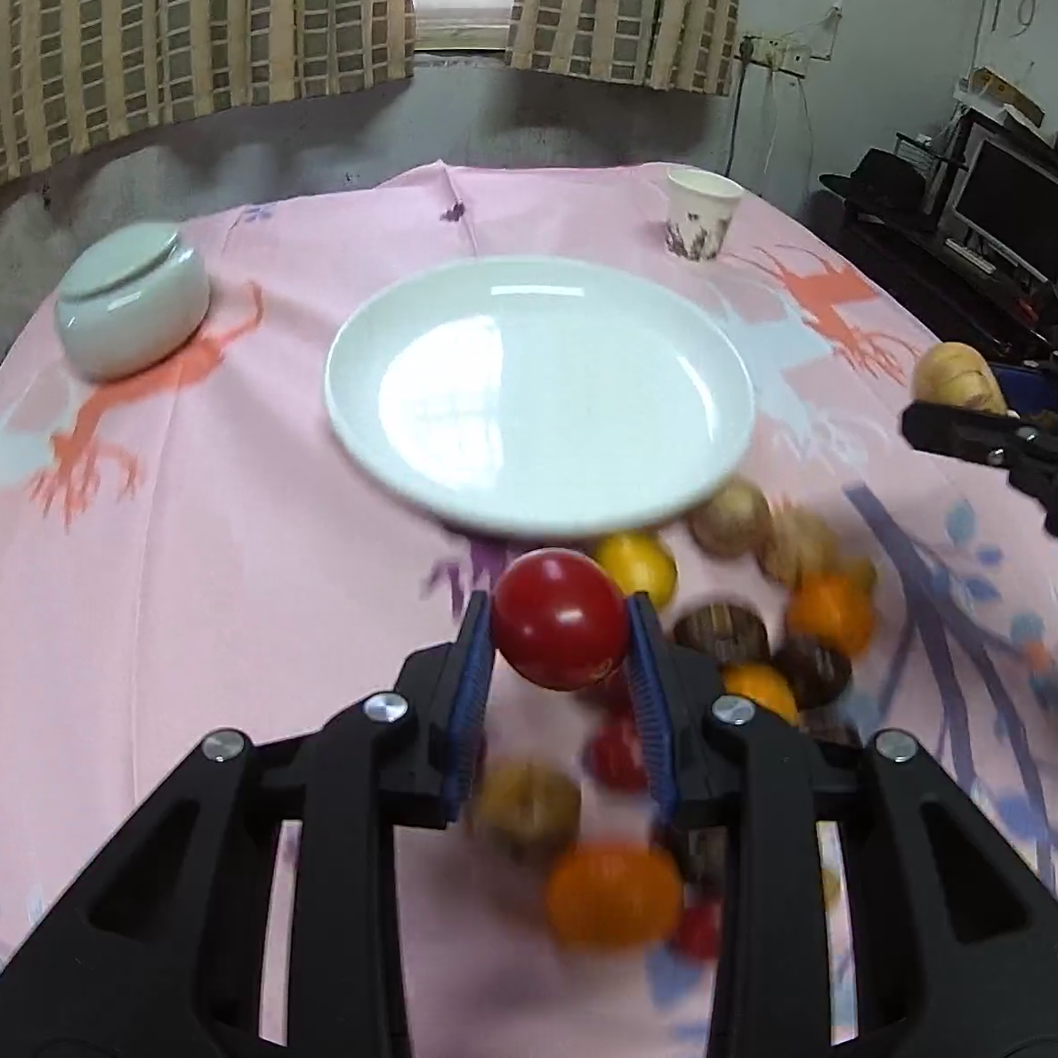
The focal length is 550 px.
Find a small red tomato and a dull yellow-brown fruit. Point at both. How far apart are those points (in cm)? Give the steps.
Small red tomato: pixel (559, 614), depth ≈ 10.9 cm
Dull yellow-brown fruit: pixel (955, 376), depth ≈ 14.9 cm
Difference in the image plane ≈ 14.9 cm
Depth difference = 14.9 - 10.9 = 4.0 cm
Straight-line distance = sqrt(difference in the image plane^2 + depth difference^2) = sqrt(14.9^2 + 4.0^2) = 15.4 cm
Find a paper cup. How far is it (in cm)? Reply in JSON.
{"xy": [702, 200], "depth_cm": 42.9}
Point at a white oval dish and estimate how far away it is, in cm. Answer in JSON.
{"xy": [535, 397], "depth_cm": 33.2}
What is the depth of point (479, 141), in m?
0.94
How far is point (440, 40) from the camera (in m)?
0.76
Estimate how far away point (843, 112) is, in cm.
108.2
